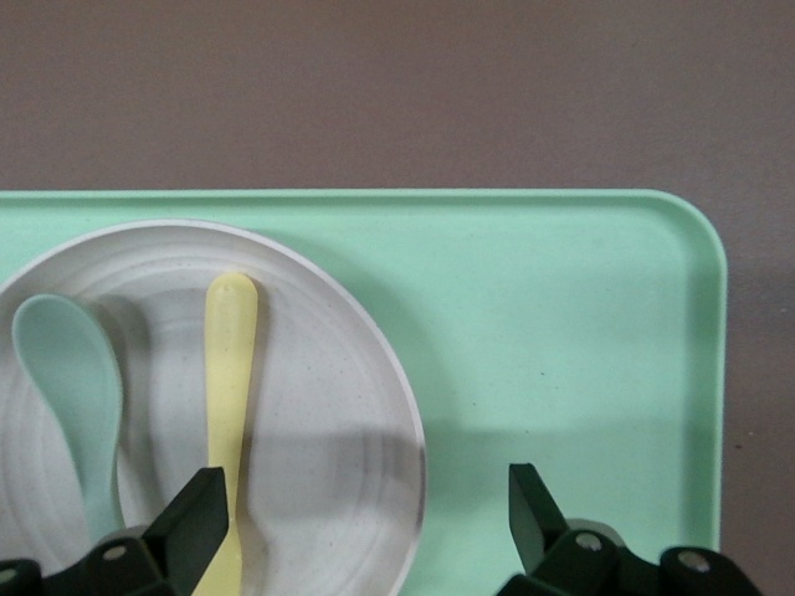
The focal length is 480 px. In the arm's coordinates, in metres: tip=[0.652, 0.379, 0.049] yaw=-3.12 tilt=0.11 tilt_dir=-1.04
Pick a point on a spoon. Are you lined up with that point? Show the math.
Spoon: pixel (62, 344)
Spot straight below the gripper: (379, 439)
Offset right in the picture ≈ -0.125 m
Offset up in the picture ≈ 0.044 m
Picture right, in the arm's axes = (cos(yaw), sin(yaw)) = (cos(-3.12), sin(-3.12)) = (-1.000, -0.022)
Picture up, in the arm's axes = (-sin(yaw), cos(yaw)) = (0.022, -1.000)
Move = offset right × picture right + offset up × picture up = -0.125 × (-1.000, -0.022) + 0.044 × (0.022, -1.000) = (0.126, -0.041) m
Goal = tip + move = (0.652, 0.379) + (0.126, -0.041) = (0.778, 0.338) m
Length of the move = √(0.126² + (-0.041)²) = 0.133 m
Lined up (within 0.02 m)? 0.133 ≥ 0.02, so no
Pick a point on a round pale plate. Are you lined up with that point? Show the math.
Round pale plate: pixel (332, 471)
Spot straight below the gripper: (379, 439)
Offset right in the picture ≈ -0.021 m
Offset up in the picture ≈ -0.015 m
Picture right, in the arm's axes = (cos(yaw), sin(yaw)) = (cos(-3.12), sin(-3.12)) = (-1.000, -0.022)
Picture up, in the arm's axes = (-sin(yaw), cos(yaw)) = (0.022, -1.000)
Move = offset right × picture right + offset up × picture up = -0.021 × (-1.000, -0.022) + (-0.015) × (0.022, -1.000) = (0.021, 0.015) m
Goal = tip + move = (0.652, 0.379) + (0.021, 0.015) = (0.673, 0.394) m
Length of the move = √(0.021² + 0.015²) = 0.026 m
Lined up (within 0.02 m)? 0.026 ≥ 0.02, so no
